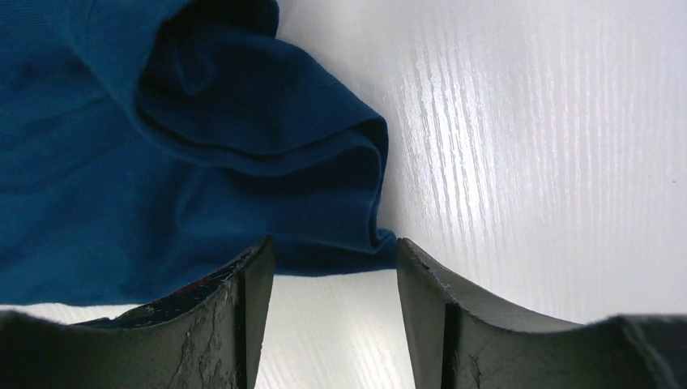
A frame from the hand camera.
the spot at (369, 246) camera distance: 15 cm
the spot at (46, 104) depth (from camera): 13 cm
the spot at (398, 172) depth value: 16 cm
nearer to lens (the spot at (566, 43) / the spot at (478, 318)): the spot at (478, 318)
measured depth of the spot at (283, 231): 15 cm
